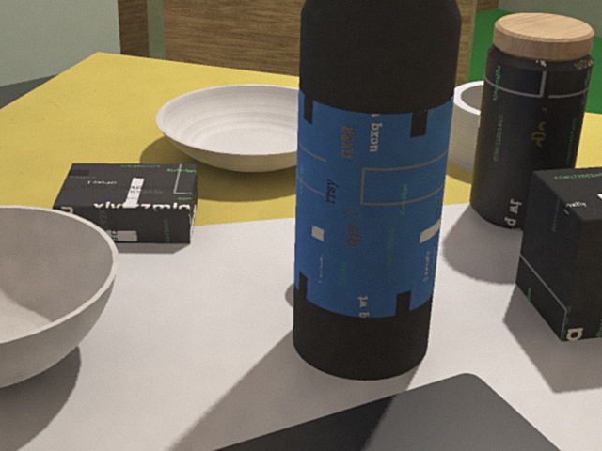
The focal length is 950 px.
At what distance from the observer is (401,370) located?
50.8cm

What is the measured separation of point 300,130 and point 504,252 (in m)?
0.222

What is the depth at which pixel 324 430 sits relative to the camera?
0.449 m

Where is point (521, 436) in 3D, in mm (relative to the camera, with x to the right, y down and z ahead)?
(104, 99, 450)

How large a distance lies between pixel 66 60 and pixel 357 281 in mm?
1223

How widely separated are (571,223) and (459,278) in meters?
0.101

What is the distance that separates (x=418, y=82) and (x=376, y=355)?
149mm

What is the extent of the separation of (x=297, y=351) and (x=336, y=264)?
0.072 m

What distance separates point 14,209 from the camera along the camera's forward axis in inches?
21.90

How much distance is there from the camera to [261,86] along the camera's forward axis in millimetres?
817

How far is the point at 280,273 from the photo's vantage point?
0.600 meters

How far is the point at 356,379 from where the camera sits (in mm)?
504

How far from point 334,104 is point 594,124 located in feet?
1.546

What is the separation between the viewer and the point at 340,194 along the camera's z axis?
1.502 feet

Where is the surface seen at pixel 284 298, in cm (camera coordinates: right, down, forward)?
(-1.0, 4.4, 57.5)

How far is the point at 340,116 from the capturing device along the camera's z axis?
17.32 inches

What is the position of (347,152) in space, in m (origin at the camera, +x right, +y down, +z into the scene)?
(0.022, -0.034, 0.446)

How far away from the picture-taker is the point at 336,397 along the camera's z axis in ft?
1.610
